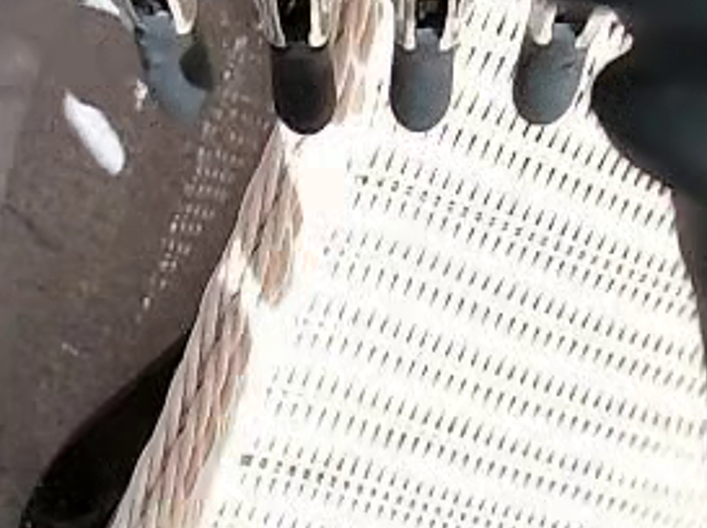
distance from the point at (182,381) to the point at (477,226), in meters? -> About 0.122 metres.
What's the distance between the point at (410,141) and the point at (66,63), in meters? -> ~0.318 metres
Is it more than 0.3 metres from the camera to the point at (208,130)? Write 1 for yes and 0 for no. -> 1
